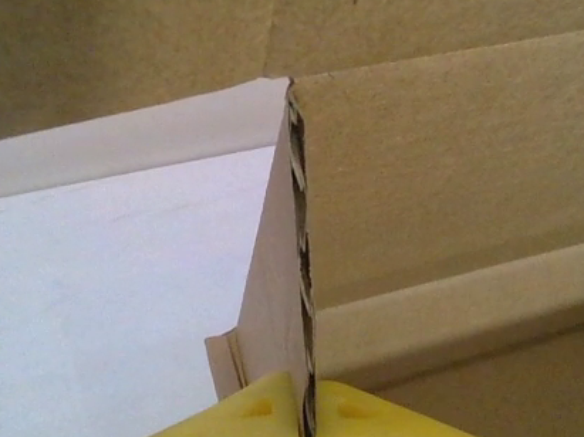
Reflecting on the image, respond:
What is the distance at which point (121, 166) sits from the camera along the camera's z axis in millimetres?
475

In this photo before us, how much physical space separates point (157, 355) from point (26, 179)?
253 mm

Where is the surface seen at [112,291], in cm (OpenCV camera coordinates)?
(-10.0, 4.1, 31.6)

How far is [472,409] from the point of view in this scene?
20.8 centimetres

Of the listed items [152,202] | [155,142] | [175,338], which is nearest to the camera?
[175,338]

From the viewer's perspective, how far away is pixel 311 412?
0.252 ft

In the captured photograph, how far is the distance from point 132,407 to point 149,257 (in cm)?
11.5

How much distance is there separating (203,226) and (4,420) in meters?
0.165

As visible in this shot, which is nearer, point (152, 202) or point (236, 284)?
point (236, 284)

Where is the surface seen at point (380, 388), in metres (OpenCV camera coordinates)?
(0.034, 0.065, 0.216)

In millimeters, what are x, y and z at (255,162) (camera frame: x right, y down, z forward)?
(-29, -45, 448)

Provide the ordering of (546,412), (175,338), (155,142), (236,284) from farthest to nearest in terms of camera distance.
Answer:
1. (155,142)
2. (236,284)
3. (175,338)
4. (546,412)

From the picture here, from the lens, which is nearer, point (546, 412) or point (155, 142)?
point (546, 412)

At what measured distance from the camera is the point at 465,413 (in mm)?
207

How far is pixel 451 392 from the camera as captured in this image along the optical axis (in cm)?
21.4

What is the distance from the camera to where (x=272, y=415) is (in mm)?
79

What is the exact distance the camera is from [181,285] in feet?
1.040

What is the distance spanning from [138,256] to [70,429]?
126 millimetres

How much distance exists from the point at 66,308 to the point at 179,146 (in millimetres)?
215

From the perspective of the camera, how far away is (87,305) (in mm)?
307

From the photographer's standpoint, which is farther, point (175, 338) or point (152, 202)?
point (152, 202)

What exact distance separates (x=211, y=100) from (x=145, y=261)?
0.635 ft

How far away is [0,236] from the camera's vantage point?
37.3 cm
